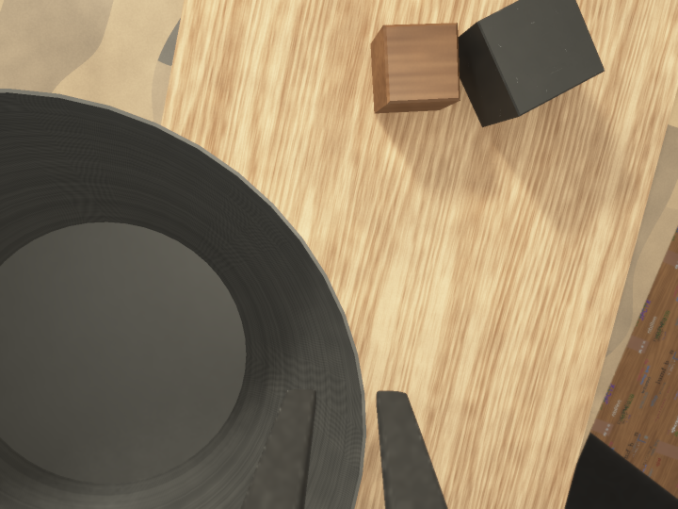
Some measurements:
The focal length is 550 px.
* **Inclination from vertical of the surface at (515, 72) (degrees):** 90
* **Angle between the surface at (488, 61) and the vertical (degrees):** 0
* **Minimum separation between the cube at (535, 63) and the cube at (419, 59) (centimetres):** 0.4
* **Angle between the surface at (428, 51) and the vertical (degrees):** 90
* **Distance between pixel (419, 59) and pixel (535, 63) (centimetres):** 4.6
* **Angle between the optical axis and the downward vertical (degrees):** 10
